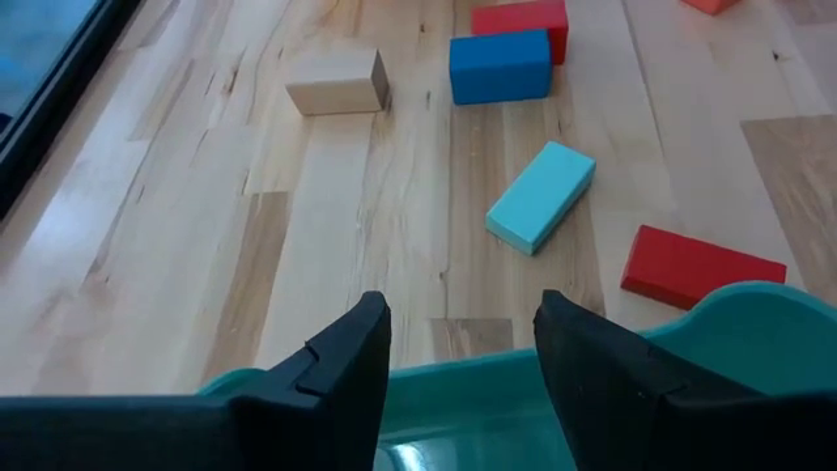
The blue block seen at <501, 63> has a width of four centimetres.
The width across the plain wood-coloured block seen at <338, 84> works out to four centimetres.
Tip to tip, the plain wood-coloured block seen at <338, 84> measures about seven centimetres.
